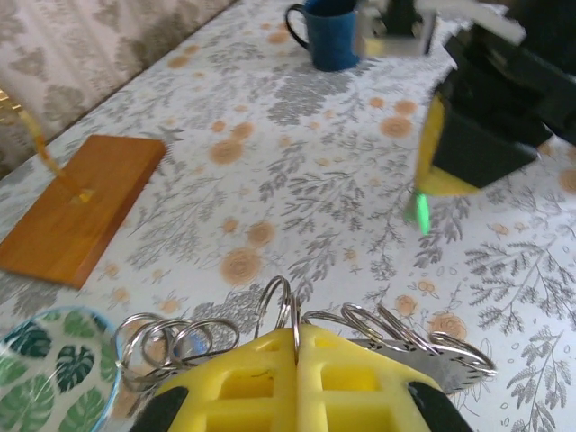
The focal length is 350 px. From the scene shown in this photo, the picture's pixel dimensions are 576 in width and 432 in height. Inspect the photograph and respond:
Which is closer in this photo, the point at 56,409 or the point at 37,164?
the point at 56,409

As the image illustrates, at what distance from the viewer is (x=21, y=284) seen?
38.1 centimetres

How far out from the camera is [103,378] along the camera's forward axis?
0.978 ft

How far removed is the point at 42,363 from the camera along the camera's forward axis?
302 mm

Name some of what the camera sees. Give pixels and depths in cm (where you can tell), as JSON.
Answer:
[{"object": "keyring", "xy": [296, 326]}, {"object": "bowl", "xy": [45, 382], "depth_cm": 29.9}]

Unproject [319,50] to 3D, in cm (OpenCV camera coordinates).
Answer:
(4.2, -24.1, 50.7)

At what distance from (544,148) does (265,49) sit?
0.439 m

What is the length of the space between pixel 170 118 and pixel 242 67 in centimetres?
15.0

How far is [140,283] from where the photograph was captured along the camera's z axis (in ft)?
1.184

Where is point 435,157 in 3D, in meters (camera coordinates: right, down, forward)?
(0.084, -0.035, 0.205)

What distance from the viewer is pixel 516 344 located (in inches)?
10.98

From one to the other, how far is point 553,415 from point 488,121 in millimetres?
219

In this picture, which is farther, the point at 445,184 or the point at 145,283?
the point at 145,283

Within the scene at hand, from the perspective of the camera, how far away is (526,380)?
264 millimetres

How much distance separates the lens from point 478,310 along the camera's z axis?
0.299m

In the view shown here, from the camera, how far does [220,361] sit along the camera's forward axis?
0.073 m

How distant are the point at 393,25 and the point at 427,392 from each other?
16.8 cm
